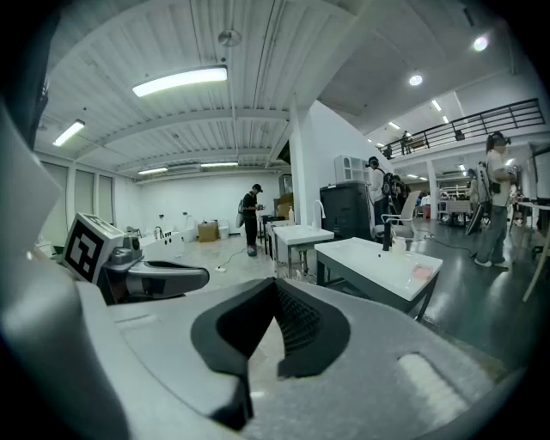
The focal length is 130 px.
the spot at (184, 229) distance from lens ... 4.24 m
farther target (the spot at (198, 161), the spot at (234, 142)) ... The spot at (198, 161)
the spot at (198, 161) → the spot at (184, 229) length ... 2.50 m
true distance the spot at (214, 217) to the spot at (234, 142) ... 2.72 m
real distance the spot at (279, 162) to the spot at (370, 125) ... 5.32 m
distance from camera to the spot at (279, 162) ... 4.23 m
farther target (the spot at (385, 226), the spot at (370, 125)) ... The spot at (370, 125)
